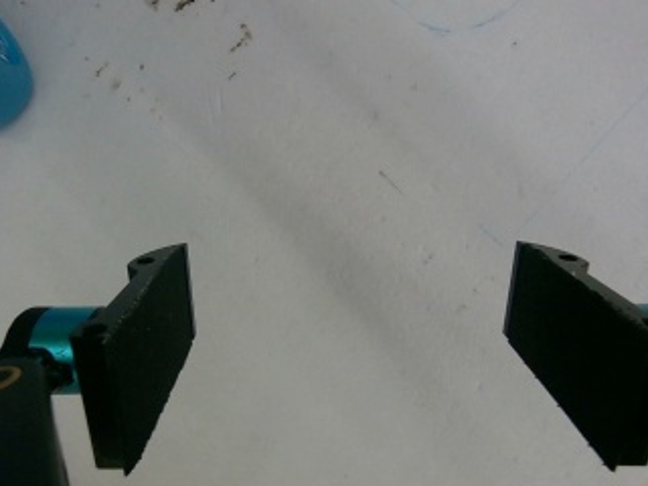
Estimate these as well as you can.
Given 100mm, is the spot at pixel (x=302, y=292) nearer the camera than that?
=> Nope
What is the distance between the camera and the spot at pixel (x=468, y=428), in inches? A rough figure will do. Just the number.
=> 8
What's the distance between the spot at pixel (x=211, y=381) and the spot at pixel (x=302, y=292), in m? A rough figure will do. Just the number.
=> 0.06
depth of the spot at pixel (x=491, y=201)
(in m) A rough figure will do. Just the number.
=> 0.21
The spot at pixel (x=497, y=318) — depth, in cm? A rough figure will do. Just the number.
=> 21
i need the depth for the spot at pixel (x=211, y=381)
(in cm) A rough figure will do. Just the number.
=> 21
